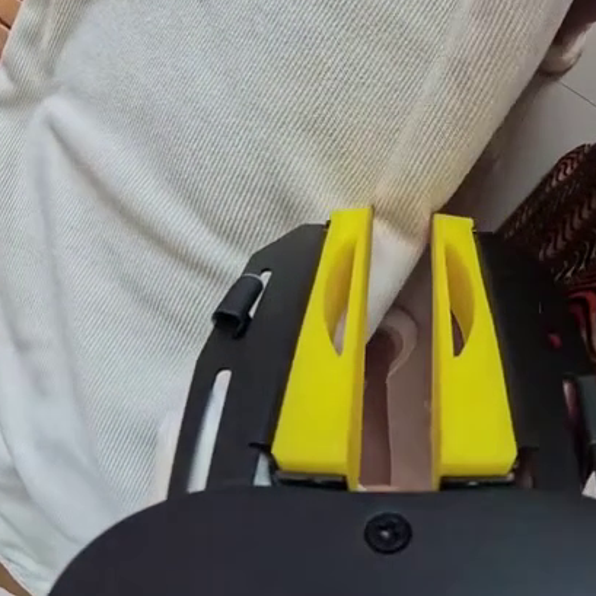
[request] Estimate the distance from the camera to the surface at (107, 115). Report lengths in meters. Roughly is fine.
[reply] 0.19m
[request] the surface at (488, 401) or the surface at (41, 273) nearer to camera
[reply] the surface at (488, 401)
[request] Can you tell how far the surface at (558, 429) is from the camera (meters)? Roughly is fine.
[reply] 0.06m
[request] At what distance from the camera does the surface at (54, 32) appear (meters)? Roughly is fine.
[reply] 0.20m
[request] Estimate the distance from the camera to the surface at (290, 57). Report lengths in meters. Roughly is fine.
[reply] 0.15m
[request] The surface at (107, 115) and the surface at (558, 429): distance (meters)? Roughly is fine.
[reply] 0.23m
[request] Find the distance between the surface at (296, 56) and the camera. Report lengths in meters. Roughly is fine.
[reply] 0.15m
[request] How far off is the surface at (41, 273) from the surface at (296, 56) (meters)? Roughly is fine.
[reply] 0.20m
